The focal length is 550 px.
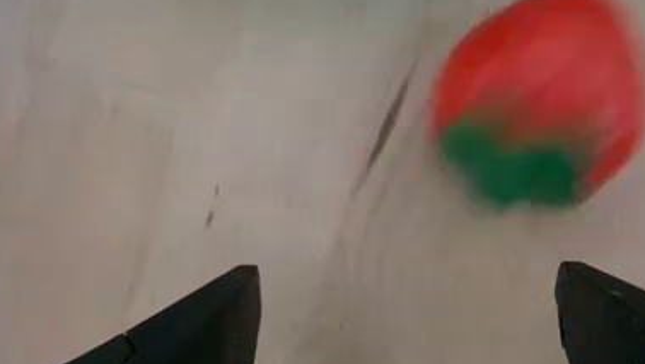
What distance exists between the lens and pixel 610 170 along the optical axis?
12.9 cm

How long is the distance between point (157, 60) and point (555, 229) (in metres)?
0.113

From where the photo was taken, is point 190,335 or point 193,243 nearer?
point 190,335

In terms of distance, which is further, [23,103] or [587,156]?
[23,103]

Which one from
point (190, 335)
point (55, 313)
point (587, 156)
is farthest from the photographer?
point (55, 313)

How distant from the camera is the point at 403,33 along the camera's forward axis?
0.473ft

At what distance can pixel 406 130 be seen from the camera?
14.2 cm

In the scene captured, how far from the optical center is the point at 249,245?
0.142 meters

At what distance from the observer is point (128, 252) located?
146 millimetres

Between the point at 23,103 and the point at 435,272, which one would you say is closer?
the point at 435,272

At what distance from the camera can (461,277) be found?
133mm

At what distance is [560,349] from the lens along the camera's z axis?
0.088m

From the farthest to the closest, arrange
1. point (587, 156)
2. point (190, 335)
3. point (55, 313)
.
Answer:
point (55, 313)
point (587, 156)
point (190, 335)

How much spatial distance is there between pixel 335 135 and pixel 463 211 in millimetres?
38

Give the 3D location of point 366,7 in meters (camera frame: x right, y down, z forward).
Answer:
(0.012, -0.046, 0.146)

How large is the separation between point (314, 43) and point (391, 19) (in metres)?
0.021

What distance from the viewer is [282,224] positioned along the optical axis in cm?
14.2

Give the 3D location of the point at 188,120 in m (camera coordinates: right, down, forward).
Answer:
(-0.036, -0.016, 0.150)

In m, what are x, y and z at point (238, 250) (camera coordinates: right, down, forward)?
(-0.022, 0.018, 0.143)

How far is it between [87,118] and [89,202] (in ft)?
0.075

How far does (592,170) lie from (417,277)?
4.9cm

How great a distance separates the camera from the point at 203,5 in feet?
0.498

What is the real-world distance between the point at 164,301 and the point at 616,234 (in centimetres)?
11.4
